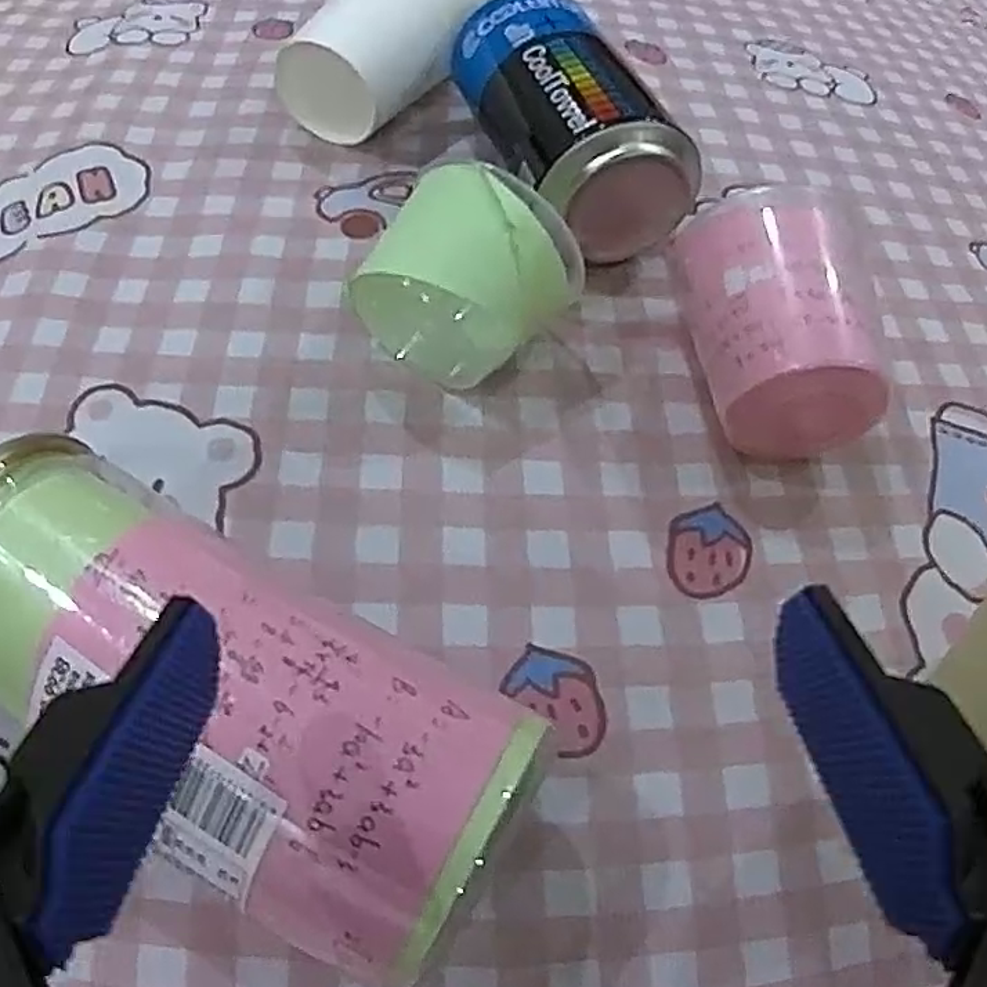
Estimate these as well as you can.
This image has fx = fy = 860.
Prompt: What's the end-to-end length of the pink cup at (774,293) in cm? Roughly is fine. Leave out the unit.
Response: 9

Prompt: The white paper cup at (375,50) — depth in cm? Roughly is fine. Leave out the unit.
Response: 32

